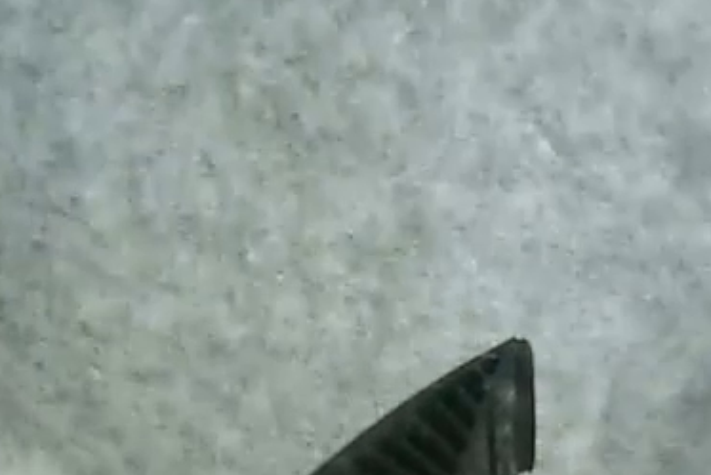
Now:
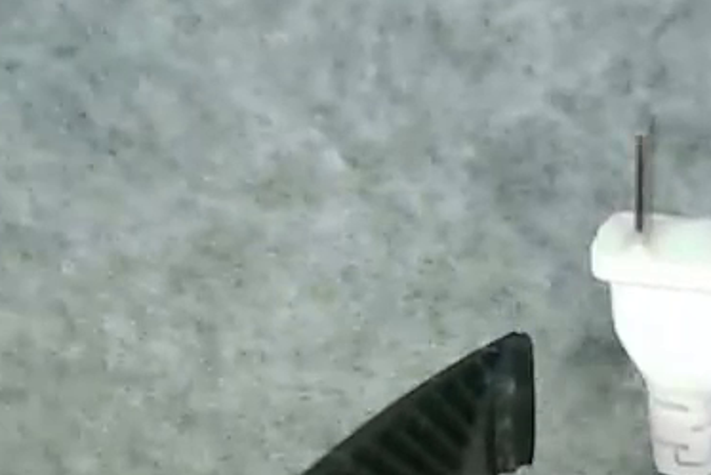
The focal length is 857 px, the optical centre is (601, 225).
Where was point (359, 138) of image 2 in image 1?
[563, 130]
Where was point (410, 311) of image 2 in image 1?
[586, 273]
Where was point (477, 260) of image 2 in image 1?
[651, 226]
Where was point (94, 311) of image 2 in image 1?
[269, 290]
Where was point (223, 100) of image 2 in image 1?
[442, 100]
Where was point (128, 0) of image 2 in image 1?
[365, 18]
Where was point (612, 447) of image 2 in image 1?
out of view
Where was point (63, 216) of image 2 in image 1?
[255, 205]
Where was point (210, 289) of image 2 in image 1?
[394, 263]
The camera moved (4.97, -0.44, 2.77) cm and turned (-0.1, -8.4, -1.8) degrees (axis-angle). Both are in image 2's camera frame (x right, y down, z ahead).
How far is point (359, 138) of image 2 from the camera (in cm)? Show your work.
Match in image 1: (563, 130)
Lens distortion: small
With the camera's turn undone = (563, 130) rotated by (0.1, 8.4, 1.8) degrees = (692, 129)
Disparity in x = 692 - 359 = 333 px
Pixels from centre = 692 - 601 = 91 px
Depth = (focal length · move right - pixels from centre · move ahead) / disparity = (857 · 4.97 - 91 · 2.77) / 333 = (4259.29 - 252.07) / 333 = 4007.22 / 333 = 12.0 cm
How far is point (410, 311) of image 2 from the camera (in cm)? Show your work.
Match in image 1: (586, 273)
Lens distortion: small
With the camera's turn undone = (586, 273) rotated by (0.1, 8.4, 1.8) degrees = (711, 273)
Disparity in x = 711 - 410 = 301 px
Pixels from centre = 711 - 601 = 110 px
Depth = (focal length · move right - pixels from centre · move ahead) / disparity = (857 · 4.97 - 110 · 2.77) / 301 = (4259.29 - 304.7) / 301 = 3954.59 / 301 = 13.1 cm
